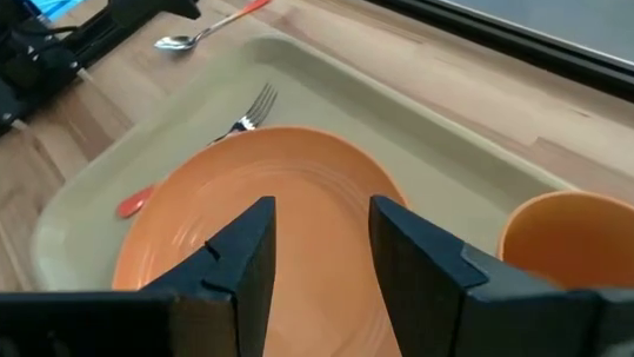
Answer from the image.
In this wrist-cam shot, is the orange cup at x=566, y=242 on the left or the right side of the fingers?
[A] left
[B] right
[B] right
wrist camera vertical offset from the gripper axis to the orange cup at x=566, y=242
[A] 7.5 cm down
[B] 7.5 cm up
[A] 7.5 cm down
How far is it, along the gripper's heading, from the fingertips to the orange cup at x=566, y=242?
[A] 9.2 cm
[B] 19.9 cm
[C] 4.3 cm
[A] 9.2 cm
